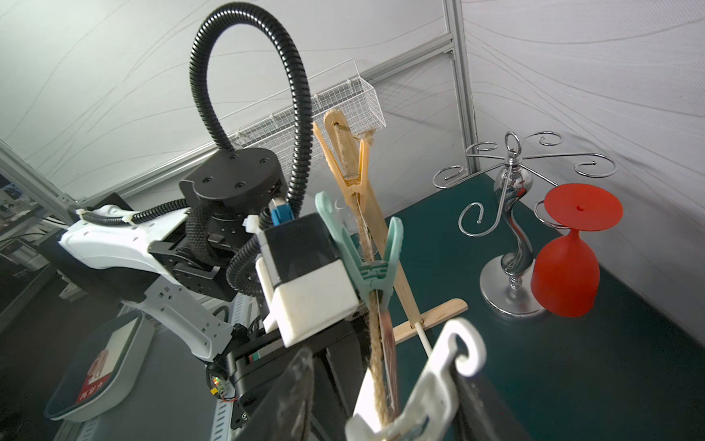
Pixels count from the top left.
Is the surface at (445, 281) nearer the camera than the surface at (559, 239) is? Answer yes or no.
no

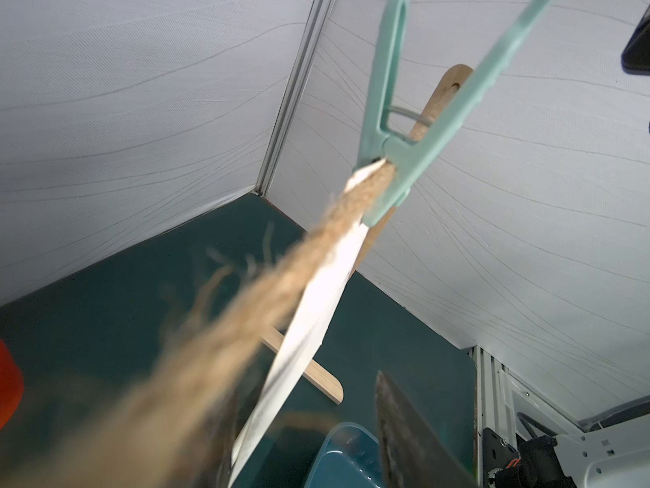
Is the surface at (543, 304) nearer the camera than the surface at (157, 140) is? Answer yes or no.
no

